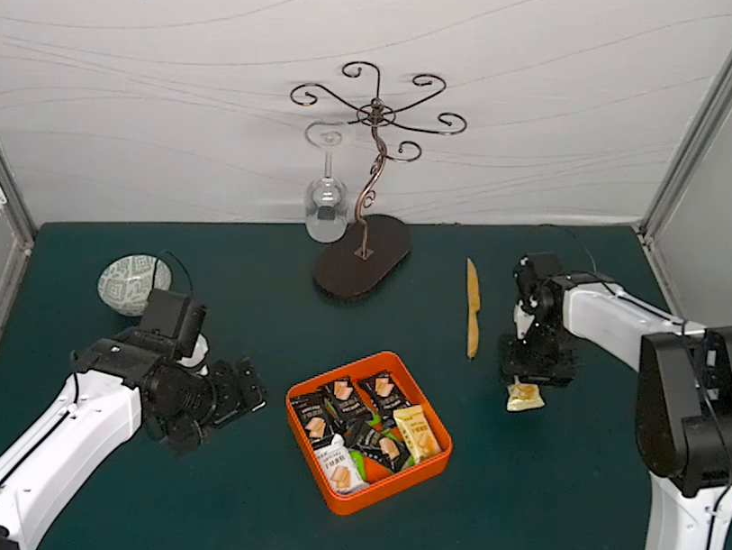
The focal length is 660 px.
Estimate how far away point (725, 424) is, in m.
0.565
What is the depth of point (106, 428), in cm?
55.4
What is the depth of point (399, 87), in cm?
100.0
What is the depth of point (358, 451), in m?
0.921
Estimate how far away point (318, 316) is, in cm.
114.7
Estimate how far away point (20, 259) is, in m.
1.245
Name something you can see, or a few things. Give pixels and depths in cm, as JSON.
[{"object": "yellow plastic knife", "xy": [474, 288], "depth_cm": 114.4}, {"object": "clear wine glass", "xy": [324, 206], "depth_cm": 99.4}, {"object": "dark metal cup stand", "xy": [369, 246], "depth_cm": 116.6}]
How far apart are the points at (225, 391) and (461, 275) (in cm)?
56.6
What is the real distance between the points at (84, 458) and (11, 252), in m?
0.834
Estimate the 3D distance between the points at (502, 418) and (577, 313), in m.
0.302
